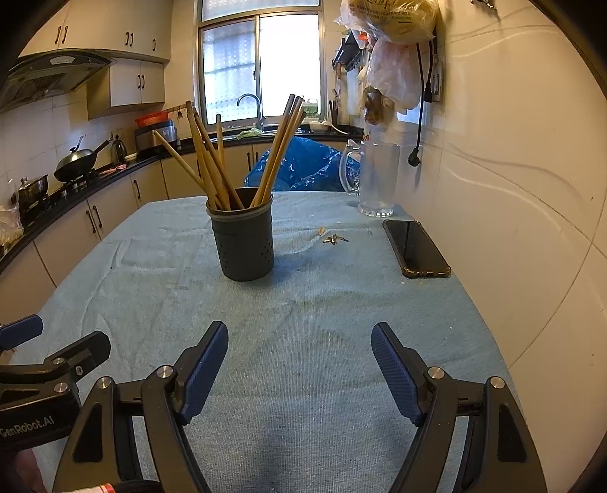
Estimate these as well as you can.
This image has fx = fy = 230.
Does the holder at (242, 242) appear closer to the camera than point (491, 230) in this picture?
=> yes
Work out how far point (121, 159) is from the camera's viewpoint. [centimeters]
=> About 130.0 centimeters.
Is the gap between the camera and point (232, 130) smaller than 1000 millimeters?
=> no
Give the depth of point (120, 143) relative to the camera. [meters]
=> The depth is 1.249 meters.
